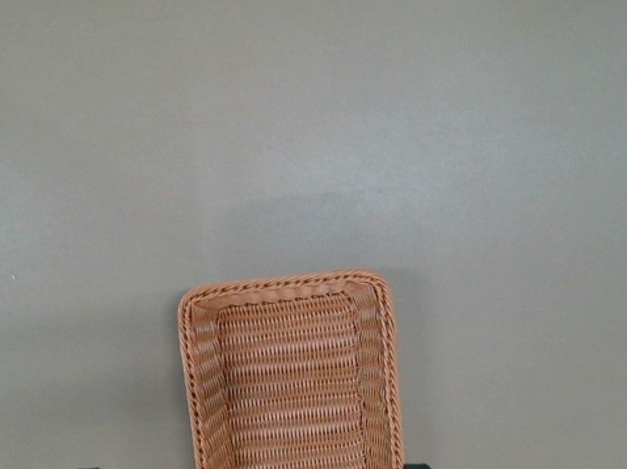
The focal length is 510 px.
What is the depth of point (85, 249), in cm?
62.3
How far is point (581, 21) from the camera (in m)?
0.589
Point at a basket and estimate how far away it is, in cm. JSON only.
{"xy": [289, 356], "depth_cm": 63.1}
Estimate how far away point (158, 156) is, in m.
0.609
